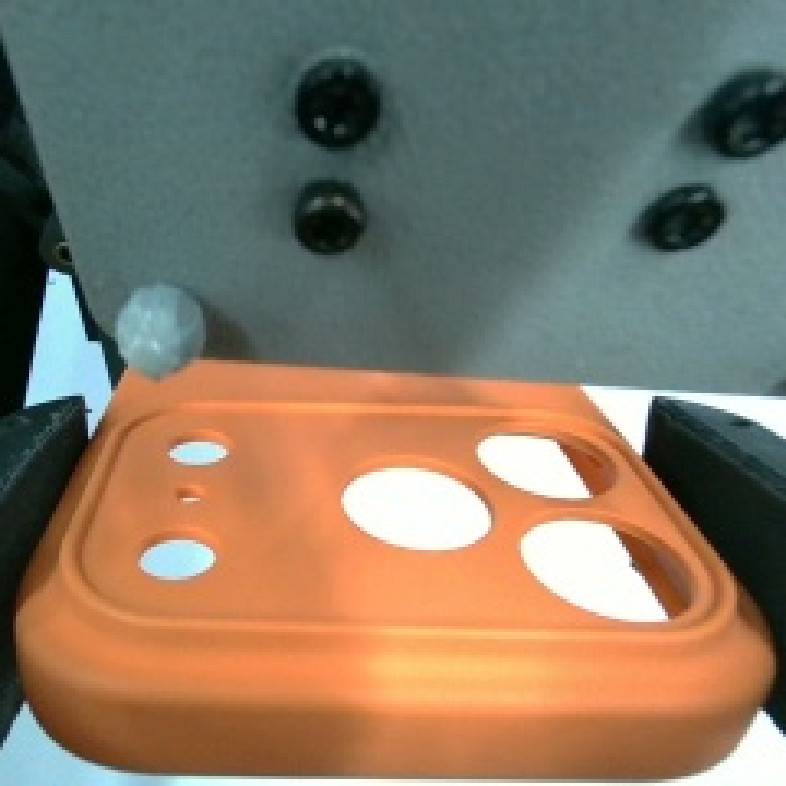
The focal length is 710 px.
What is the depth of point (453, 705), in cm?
5.9
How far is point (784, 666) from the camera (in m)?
0.068
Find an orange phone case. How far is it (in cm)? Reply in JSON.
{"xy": [352, 656], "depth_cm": 6.1}
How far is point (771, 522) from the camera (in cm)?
6.9
